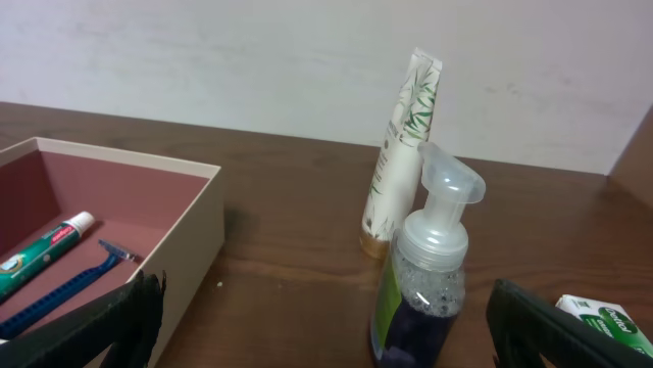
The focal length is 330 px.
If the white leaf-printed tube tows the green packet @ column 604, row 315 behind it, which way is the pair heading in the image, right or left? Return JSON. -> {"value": "left"}
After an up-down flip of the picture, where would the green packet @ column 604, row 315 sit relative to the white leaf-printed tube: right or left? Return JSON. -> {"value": "right"}
